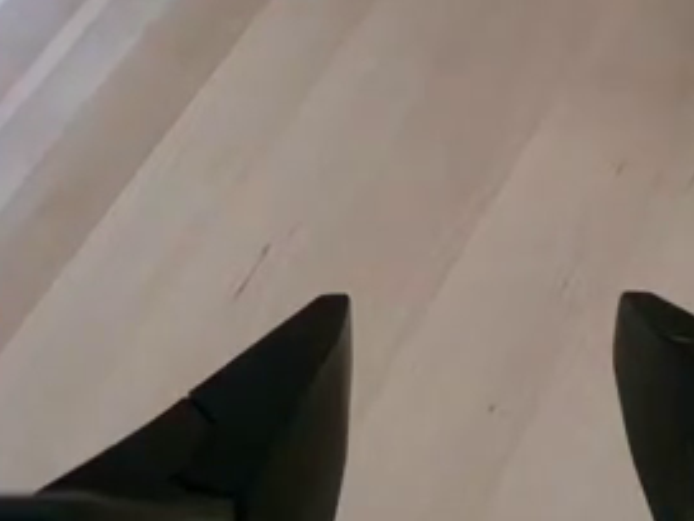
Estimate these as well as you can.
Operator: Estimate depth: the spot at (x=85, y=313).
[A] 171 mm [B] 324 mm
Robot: [B] 324 mm
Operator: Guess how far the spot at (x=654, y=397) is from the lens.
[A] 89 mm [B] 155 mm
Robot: [A] 89 mm
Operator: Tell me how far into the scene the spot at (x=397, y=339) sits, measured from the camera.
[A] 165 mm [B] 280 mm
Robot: [B] 280 mm
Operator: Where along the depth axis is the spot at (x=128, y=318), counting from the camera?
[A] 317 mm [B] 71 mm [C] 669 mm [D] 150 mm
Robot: [A] 317 mm
